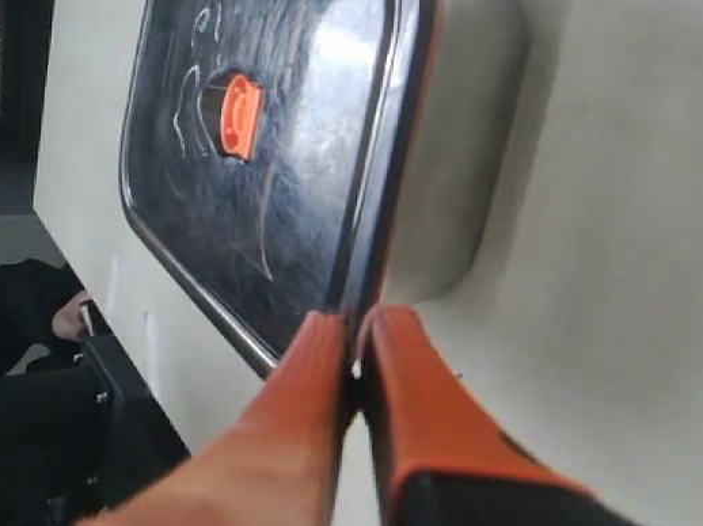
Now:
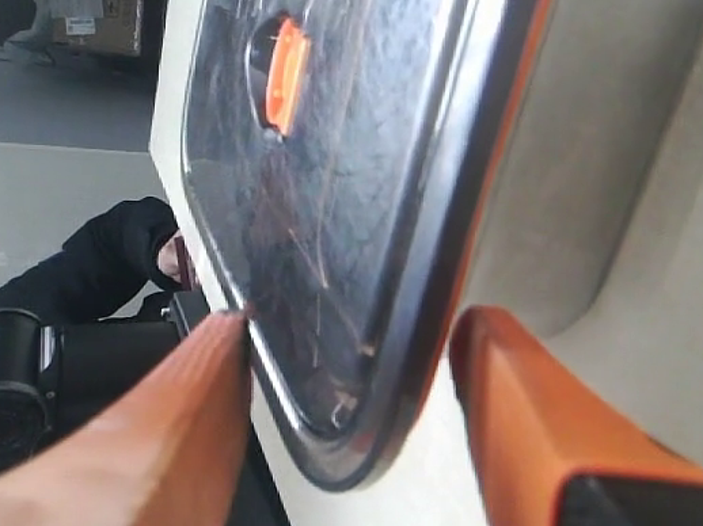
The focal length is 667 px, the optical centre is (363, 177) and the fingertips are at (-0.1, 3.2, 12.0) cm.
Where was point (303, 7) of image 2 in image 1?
[255, 67]
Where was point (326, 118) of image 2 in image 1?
[285, 142]
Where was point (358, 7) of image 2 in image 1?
[304, 67]
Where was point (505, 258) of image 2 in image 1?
[411, 233]
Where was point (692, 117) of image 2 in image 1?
[520, 132]
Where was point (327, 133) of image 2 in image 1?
[287, 152]
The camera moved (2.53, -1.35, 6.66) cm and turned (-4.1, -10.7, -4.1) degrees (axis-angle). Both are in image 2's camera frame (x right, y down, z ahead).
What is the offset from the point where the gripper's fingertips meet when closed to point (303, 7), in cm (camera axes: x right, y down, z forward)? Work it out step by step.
Same point in image 1: (255, 67)
Lens distortion: small
Without the rotation = (255, 67) rotated by (4.1, 10.7, 4.1) degrees = (390, 16)
Shift in x = 390 - 303 = 87 px
Pixels from centre = 390 - 363 = 27 px
Depth = (focal length · move right - pixels from centre · move ahead) / shift = (667 · 2.53 - 27 · 6.66) / 87 = (1687.51 - 179.82) / 87 = 1507.69 / 87 = 17.3 cm
Right of the camera = (x - centre x) · depth / focal length = (303 - 363) · 17.3 / 667 = -1.6 cm
Down from the camera = (y - centre y) · depth / focal length = (7 - 177) · 17.3 / 667 = -4.4 cm
From the fingertips = (right, down, depth) - fingertips = (-1.6, -4.4, 17.3) - (-0.1, 3.2, 12.0) = (-1.5, -7.6, 5.3) cm
Would the fingertips close on that exact spot? no
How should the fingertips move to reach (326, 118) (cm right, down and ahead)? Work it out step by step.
Same point in image 1: (285, 142)
Lens distortion: small
Without the rotation = (285, 142) rotated by (4.1, 10.7, 4.1) degrees = (414, 93)
Shift in x = 414 - 326 = 88 px
Pixels from centre = 414 - 363 = 51 px
Depth = (focal length · move right - pixels from centre · move ahead) / shift = (667 · 2.53 - 51 · 6.66) / 88 = (1687.51 - 339.66) / 88 = 1347.85 / 88 = 15.3 cm
Right of the camera = (x - centre x) · depth / focal length = (326 - 363) · 15.3 / 667 = -0.8 cm
Down from the camera = (y - centre y) · depth / focal length = (118 - 177) · 15.3 / 667 = -1.4 cm
From the fingertips = (right, down, depth) - fingertips = (-0.8, -1.4, 15.3) - (-0.1, 3.2, 12.0) = (-0.7, -4.6, 3.3) cm
Would the fingertips close on that exact spot? no
